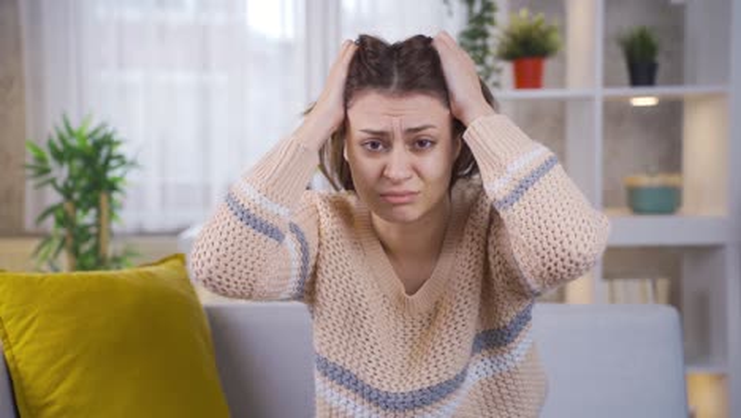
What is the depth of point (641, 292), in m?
2.900
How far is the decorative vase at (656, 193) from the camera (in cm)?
278.3
